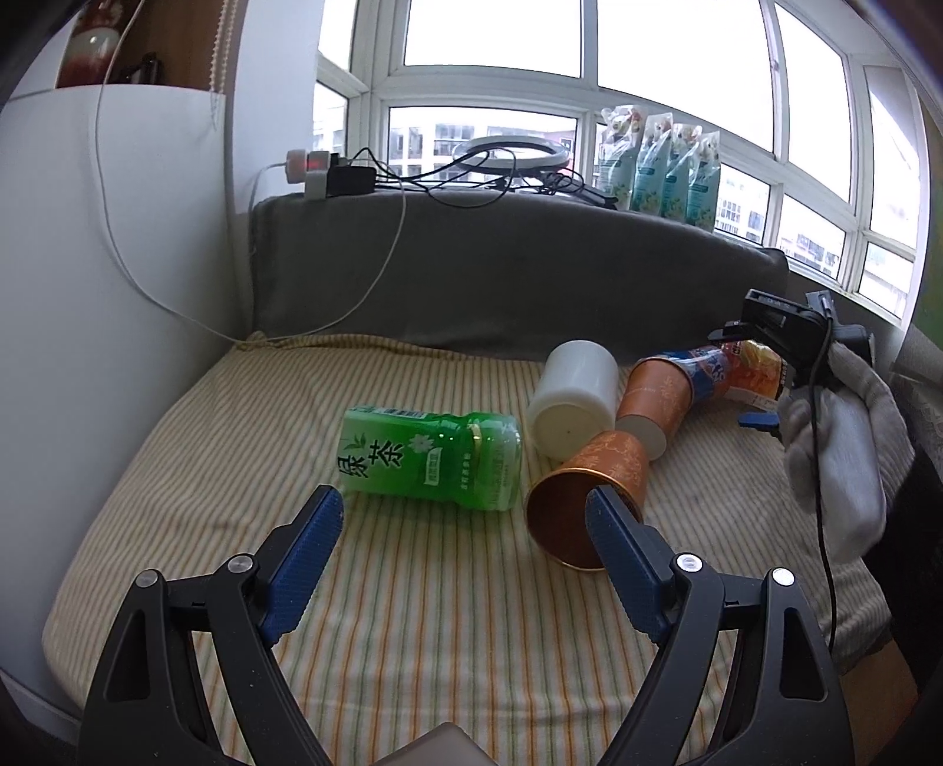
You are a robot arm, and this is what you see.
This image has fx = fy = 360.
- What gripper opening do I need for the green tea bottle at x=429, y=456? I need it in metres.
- 0.055 m.
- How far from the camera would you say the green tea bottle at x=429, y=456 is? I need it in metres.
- 0.219 m.
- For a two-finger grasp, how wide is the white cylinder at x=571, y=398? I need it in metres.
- 0.067 m.
